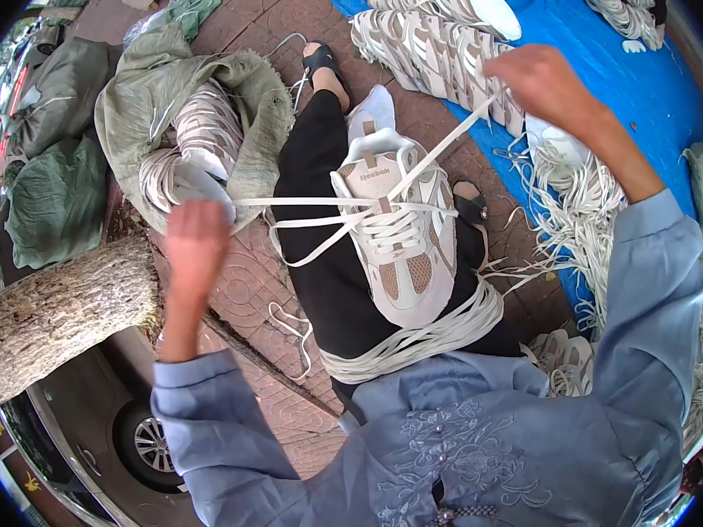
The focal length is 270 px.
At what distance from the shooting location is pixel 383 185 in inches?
11.73

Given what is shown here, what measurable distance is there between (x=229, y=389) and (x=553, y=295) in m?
0.836

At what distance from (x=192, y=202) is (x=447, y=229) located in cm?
30.0

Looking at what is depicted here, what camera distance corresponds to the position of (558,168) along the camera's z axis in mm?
513

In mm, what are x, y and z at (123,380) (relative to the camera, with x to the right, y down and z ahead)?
(-1678, 862, 1297)

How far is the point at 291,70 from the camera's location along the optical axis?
23.51 inches

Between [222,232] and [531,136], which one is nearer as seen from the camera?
[222,232]

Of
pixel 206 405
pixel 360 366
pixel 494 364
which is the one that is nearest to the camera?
pixel 206 405

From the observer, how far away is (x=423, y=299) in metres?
0.284

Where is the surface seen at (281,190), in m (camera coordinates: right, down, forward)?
(-0.092, -0.096, 0.336)

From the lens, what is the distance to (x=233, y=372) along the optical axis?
1.036 feet

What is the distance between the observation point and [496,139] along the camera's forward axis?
0.559 meters

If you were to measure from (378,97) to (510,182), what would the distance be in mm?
395

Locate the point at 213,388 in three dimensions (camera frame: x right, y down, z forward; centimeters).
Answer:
(-17.1, 15.6, 27.8)

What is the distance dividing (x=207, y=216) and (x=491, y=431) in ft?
1.113

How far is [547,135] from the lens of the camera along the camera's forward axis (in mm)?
497

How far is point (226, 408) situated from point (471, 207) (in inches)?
24.68

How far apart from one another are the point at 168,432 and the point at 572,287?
3.199 feet

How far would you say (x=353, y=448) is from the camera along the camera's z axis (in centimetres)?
24.9

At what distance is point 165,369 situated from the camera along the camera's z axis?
236mm

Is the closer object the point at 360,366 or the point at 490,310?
the point at 490,310

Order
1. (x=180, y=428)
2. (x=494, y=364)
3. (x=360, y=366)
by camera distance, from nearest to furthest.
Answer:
(x=180, y=428), (x=494, y=364), (x=360, y=366)
